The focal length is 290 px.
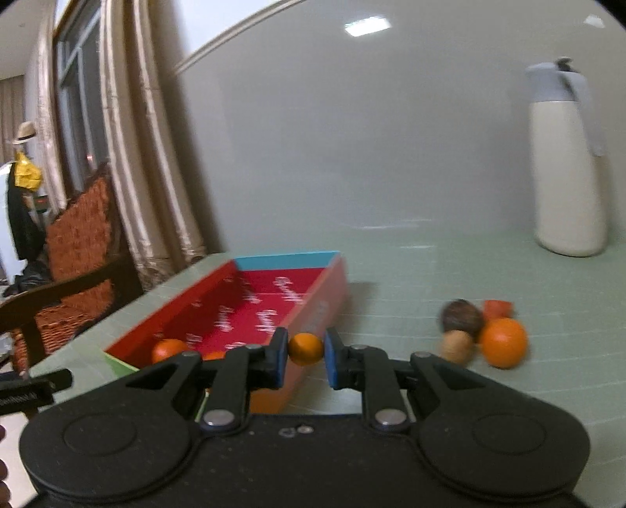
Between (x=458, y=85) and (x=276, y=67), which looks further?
(x=276, y=67)

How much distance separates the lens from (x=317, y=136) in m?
0.532

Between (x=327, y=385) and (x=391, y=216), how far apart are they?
0.384 metres

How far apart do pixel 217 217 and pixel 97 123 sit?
119.0 centimetres

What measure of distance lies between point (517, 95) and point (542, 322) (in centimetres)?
37.3

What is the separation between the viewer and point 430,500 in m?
0.032

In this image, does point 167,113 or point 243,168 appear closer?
point 243,168

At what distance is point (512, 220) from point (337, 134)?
1.177ft

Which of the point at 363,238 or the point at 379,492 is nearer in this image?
the point at 379,492

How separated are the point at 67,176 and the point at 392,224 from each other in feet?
6.663

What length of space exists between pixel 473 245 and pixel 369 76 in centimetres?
34.4

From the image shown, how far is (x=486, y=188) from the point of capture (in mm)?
414

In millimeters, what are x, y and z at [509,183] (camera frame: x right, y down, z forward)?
(343, -137, 389)

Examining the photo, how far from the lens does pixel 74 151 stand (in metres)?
1.406

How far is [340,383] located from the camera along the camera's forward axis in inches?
3.60

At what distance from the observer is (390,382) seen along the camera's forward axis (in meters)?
0.072

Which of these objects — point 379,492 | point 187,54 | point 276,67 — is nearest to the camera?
point 379,492

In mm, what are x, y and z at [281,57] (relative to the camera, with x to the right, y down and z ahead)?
(-50, -431, 490)

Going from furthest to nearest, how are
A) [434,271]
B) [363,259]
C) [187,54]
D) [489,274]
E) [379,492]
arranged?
[187,54]
[363,259]
[434,271]
[489,274]
[379,492]

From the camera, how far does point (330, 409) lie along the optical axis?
19.8 cm

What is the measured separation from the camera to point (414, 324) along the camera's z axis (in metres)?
0.268

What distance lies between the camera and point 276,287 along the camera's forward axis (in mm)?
400

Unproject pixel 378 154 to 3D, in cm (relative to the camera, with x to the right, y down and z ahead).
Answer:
(13.2, -20.1, 48.9)
